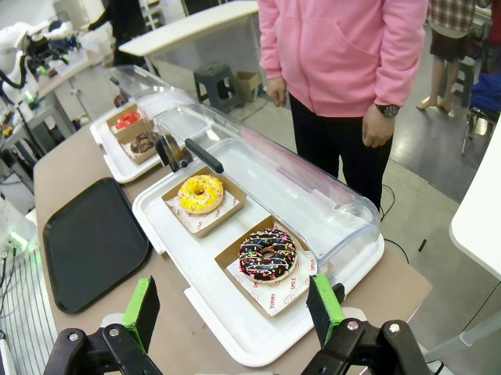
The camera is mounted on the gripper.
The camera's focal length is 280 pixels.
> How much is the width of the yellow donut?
91 millimetres
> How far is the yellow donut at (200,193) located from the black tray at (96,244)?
275 millimetres
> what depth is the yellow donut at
580 millimetres
